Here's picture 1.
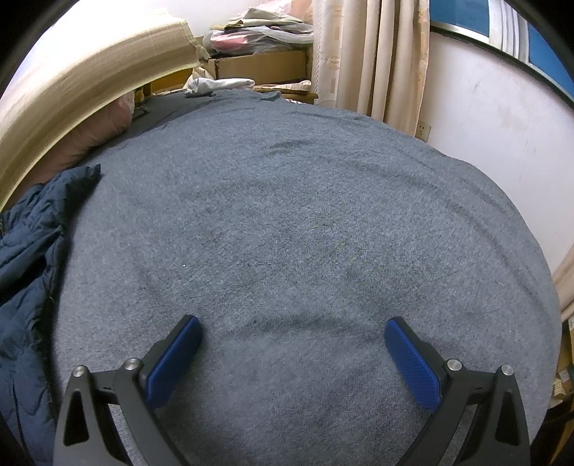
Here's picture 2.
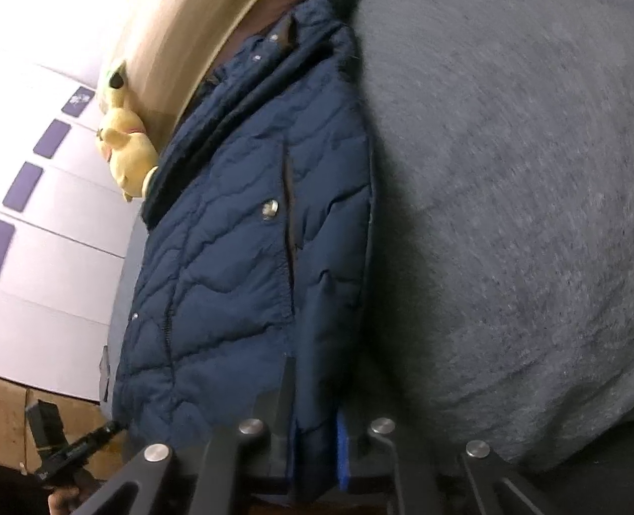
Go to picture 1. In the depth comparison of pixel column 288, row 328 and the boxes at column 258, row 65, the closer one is pixel column 288, row 328.
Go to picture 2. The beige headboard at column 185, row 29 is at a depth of 22 inches.
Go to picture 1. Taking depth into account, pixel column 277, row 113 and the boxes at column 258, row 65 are 38 inches apart.
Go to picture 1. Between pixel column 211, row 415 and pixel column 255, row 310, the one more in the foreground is pixel column 211, row 415.
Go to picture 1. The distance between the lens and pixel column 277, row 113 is 15 inches.
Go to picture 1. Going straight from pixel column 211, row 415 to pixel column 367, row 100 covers 46 inches.
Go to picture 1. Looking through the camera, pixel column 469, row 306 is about 4 inches away.
